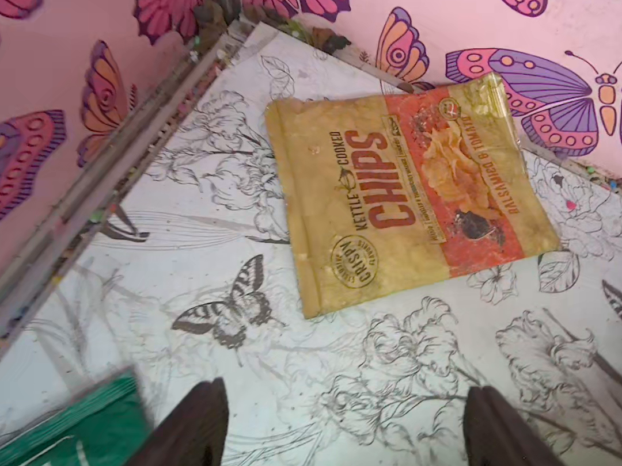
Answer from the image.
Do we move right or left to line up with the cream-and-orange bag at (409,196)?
Right.
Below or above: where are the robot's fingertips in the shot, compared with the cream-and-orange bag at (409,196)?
Below.
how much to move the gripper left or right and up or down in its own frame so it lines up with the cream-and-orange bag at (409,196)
Right: 6.4 cm, down: 10.4 cm.
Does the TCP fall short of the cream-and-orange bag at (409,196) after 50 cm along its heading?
No.
